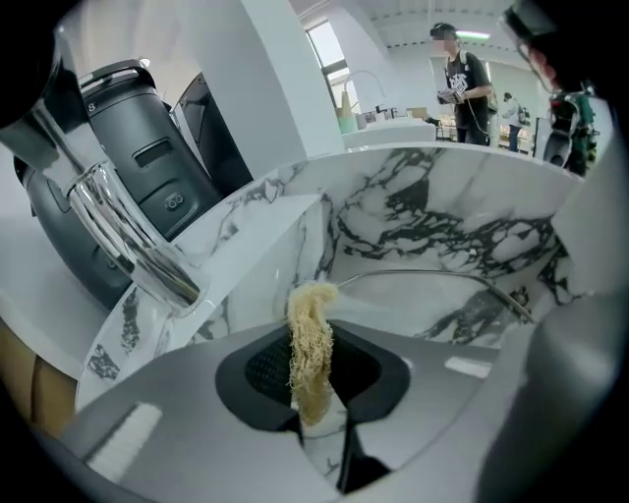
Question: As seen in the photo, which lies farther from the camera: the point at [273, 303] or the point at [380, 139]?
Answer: The point at [380, 139]

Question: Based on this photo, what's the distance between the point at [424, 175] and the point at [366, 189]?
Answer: 2.6 in

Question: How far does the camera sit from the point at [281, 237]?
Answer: 5.6 in

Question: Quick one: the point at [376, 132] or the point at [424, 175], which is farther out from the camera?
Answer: The point at [376, 132]

